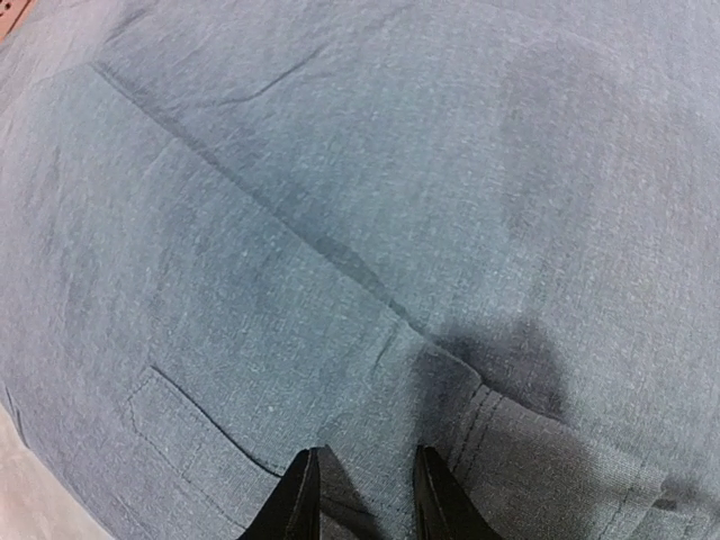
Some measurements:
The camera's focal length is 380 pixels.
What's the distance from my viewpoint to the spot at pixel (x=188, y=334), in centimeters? 10.9
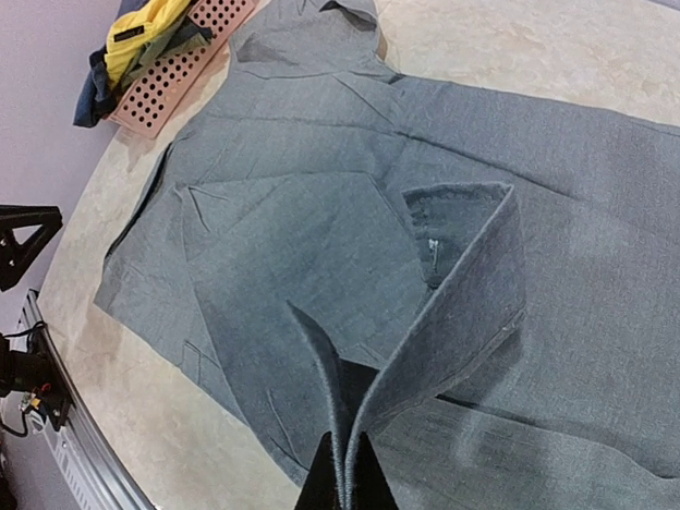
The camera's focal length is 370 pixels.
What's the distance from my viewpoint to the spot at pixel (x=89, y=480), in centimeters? 33.7
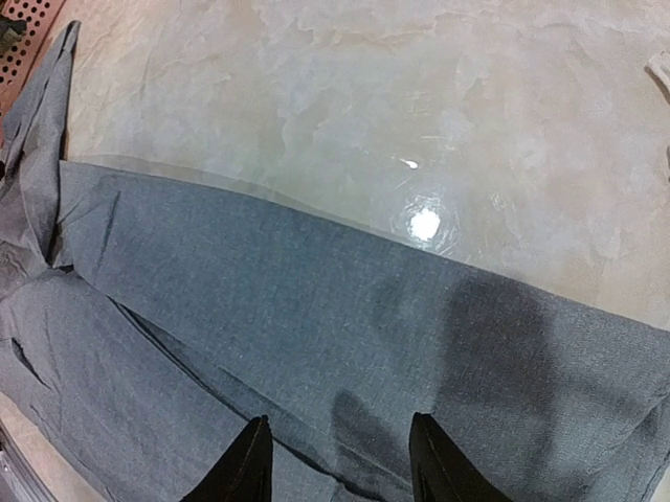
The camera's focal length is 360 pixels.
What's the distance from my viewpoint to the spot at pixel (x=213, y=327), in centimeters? 16.6
